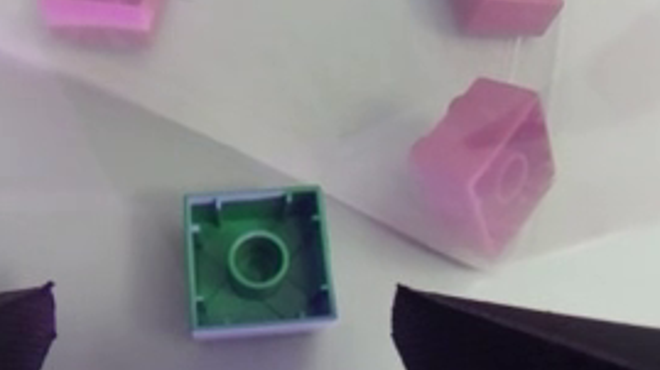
the green brick at pixel (x=258, y=265) camera distance	125 millimetres
more distant of point (x=204, y=209) / point (x=538, y=229)	Point (x=538, y=229)
camera range to point (x=352, y=253)	146 millimetres
